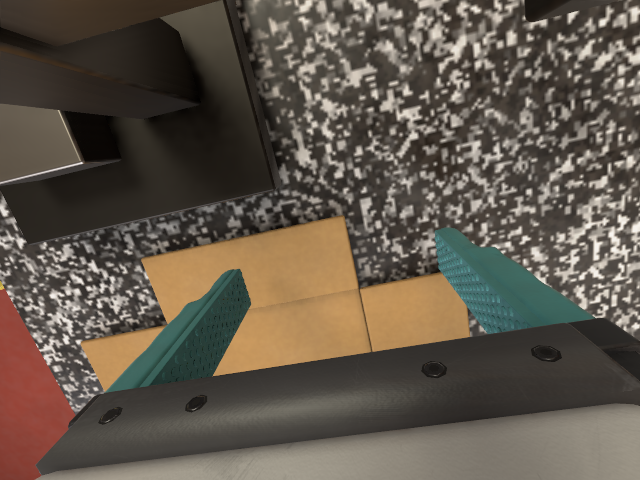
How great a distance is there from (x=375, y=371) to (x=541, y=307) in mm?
56

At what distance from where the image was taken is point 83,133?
0.18 meters

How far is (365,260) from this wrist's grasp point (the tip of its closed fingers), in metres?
0.07

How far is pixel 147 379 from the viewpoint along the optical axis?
0.335ft

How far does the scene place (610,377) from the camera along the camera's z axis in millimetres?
53

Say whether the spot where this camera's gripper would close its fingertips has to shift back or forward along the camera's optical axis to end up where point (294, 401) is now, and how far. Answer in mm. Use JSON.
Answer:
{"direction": "back", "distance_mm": 121}

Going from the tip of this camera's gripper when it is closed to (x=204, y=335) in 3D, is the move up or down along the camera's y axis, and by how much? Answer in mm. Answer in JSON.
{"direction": "down", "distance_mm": 24}

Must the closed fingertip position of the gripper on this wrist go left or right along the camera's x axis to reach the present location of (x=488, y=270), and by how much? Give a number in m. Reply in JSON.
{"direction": "right", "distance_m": 0.051}

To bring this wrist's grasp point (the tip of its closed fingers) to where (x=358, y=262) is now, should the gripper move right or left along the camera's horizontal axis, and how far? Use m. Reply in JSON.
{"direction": "right", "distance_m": 0.020}

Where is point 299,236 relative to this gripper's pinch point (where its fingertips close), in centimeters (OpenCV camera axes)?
(-2.5, -1.9, 5.4)

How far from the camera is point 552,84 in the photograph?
21.4 centimetres

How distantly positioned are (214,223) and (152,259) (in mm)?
55

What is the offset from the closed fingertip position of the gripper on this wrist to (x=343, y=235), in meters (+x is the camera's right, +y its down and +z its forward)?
(0.007, -0.020, 0.053)

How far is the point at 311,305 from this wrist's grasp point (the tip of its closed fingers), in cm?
8.5

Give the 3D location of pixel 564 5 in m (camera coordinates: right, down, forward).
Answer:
(0.055, -0.053, 0.072)

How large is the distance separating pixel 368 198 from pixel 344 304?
0.284 ft

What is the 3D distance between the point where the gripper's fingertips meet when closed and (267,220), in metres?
0.09

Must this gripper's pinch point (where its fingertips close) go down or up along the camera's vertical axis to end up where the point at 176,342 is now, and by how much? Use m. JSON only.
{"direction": "down", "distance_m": 0.022}

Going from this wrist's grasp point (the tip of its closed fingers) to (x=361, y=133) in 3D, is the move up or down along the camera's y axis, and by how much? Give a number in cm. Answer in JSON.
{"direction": "up", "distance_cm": 9.1}

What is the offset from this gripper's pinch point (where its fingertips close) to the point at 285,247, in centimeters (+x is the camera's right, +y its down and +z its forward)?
(-3.6, -1.1, 5.7)
